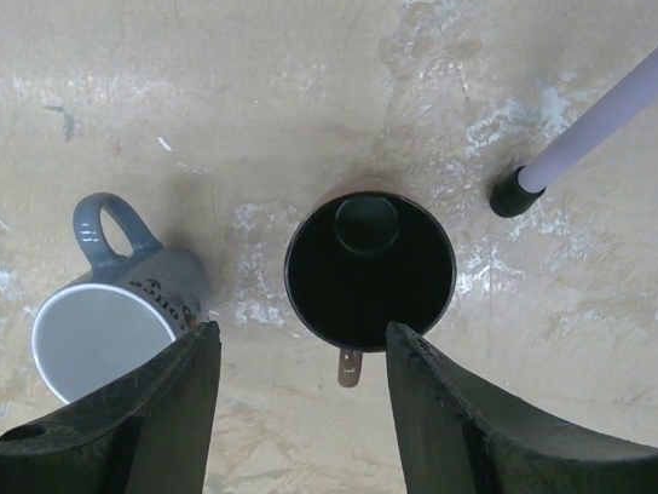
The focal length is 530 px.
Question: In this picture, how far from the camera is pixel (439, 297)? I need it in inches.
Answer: Approximately 8.4 inches.

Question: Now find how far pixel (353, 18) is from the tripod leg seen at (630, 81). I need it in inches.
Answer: Approximately 5.0 inches.

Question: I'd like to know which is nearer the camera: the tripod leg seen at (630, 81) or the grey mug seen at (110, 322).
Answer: The tripod leg.

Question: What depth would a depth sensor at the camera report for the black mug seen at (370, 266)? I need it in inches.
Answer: Approximately 11.2 inches.

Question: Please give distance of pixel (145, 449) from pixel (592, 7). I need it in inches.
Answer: Approximately 10.6 inches.

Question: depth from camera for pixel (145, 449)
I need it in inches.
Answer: Approximately 3.1 inches.

